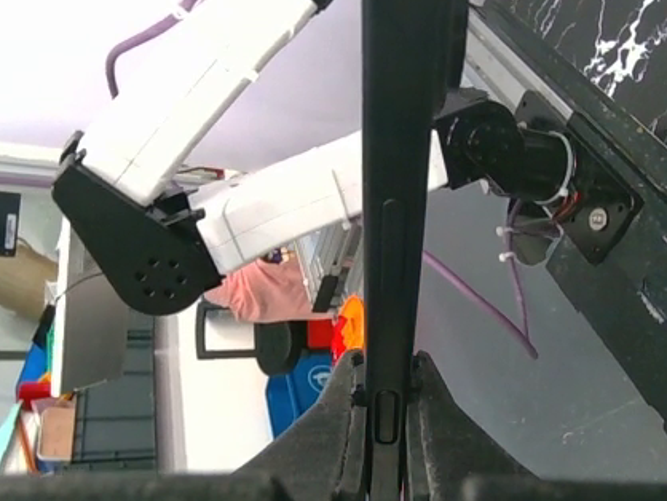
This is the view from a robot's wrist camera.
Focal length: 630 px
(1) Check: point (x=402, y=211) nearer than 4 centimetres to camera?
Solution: No.
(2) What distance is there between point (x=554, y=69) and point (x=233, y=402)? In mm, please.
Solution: 2320 millimetres.
